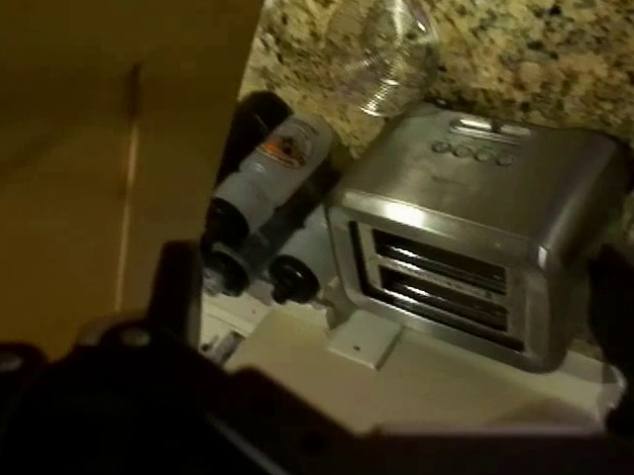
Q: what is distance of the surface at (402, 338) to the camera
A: around 91.0 cm
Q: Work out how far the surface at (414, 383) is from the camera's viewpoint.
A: around 85.9 cm
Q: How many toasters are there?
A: There is one toaster.
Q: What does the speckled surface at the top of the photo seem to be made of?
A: Granite or similar stone
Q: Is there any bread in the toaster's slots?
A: No, the toaster's slots look empty.
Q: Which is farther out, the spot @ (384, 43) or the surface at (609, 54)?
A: the spot @ (384, 43)
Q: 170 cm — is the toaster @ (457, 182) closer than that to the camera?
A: yep
